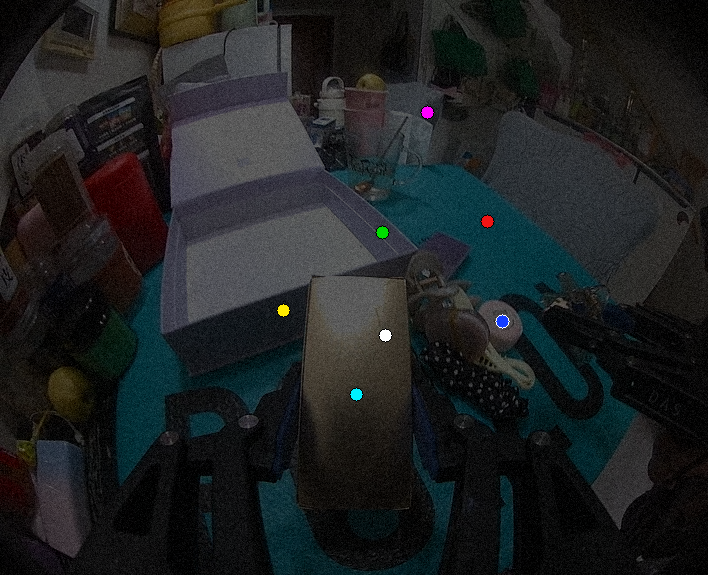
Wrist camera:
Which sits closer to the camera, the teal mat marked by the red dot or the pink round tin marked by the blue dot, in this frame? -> The pink round tin is in front.
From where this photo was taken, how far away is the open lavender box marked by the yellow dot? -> The depth is 20.0 cm.
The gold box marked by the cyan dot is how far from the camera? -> Estimated at 9.9 cm.
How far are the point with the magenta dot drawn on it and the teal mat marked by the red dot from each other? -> It's about 38.8 cm.
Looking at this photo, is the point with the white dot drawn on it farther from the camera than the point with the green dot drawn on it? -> No.
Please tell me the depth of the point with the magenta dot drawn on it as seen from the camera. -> Looks like 55.2 cm.
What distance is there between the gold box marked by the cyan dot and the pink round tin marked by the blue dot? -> Around 18.6 cm.
